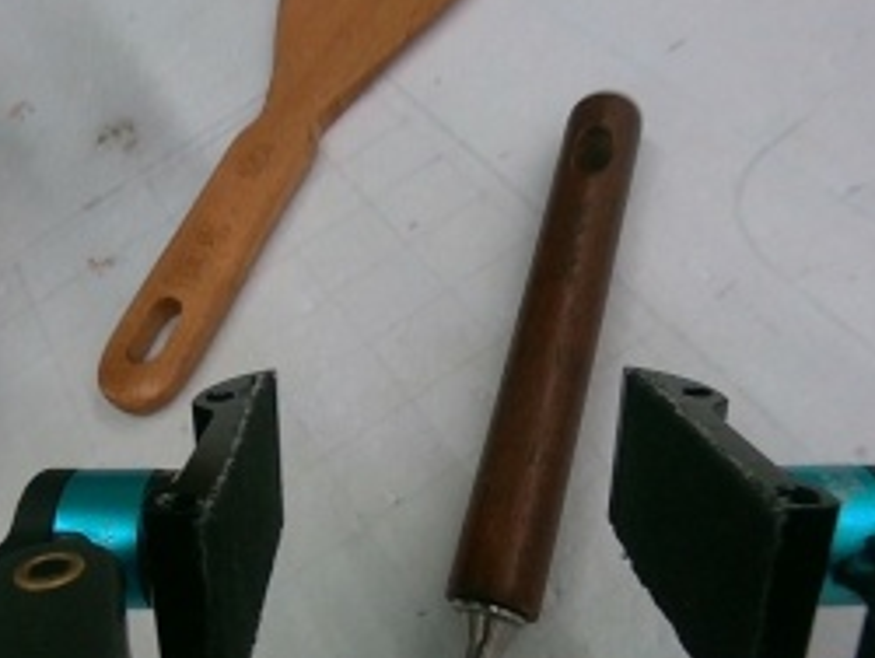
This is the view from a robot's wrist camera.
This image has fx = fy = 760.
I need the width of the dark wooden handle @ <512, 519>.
1.6 cm.
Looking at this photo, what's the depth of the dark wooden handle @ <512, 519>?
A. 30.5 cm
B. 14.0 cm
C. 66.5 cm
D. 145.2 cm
B. 14.0 cm
